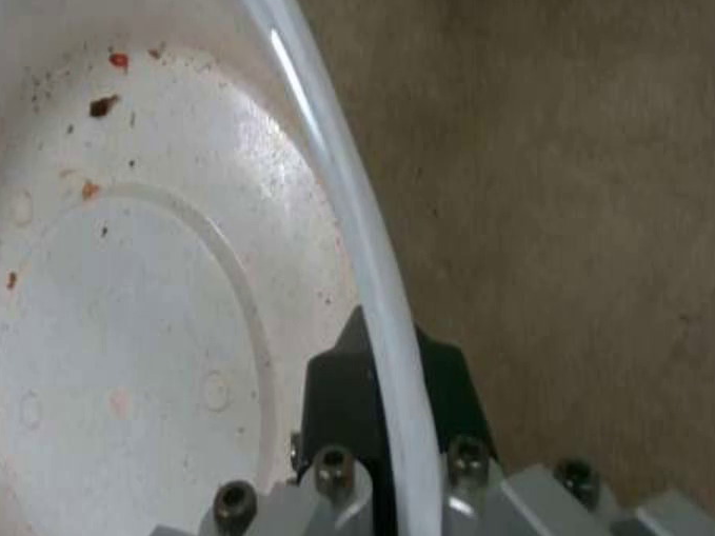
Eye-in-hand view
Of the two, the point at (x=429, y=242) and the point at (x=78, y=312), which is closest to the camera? In the comparison between the point at (x=429, y=242) and the point at (x=78, y=312), the closer to the camera is the point at (x=78, y=312).
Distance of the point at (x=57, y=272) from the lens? In this image, the depth of the point at (x=57, y=272) is roughly 197mm.
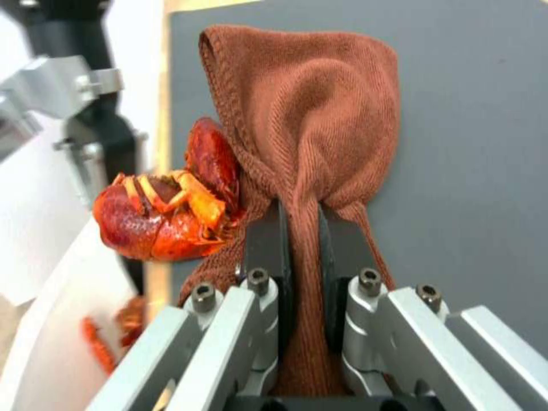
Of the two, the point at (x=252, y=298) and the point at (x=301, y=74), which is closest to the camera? In the comparison between the point at (x=252, y=298) and the point at (x=301, y=74), the closer to the camera is the point at (x=252, y=298).
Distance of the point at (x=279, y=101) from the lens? In this image, the depth of the point at (x=279, y=101) is roughly 131mm.
